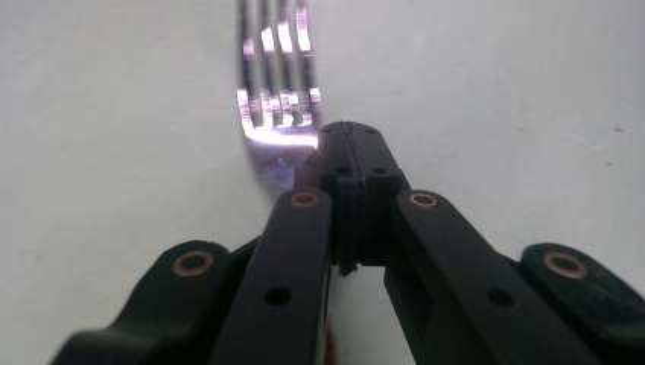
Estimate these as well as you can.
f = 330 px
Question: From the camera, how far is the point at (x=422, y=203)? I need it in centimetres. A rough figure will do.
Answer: 8

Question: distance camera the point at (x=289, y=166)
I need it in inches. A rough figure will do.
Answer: 4

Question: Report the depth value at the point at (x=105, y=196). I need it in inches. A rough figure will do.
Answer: 4

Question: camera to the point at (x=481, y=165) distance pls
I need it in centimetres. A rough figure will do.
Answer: 12

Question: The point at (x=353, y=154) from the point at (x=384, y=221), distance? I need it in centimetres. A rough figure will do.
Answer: 2

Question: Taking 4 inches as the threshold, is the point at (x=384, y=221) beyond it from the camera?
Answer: nope

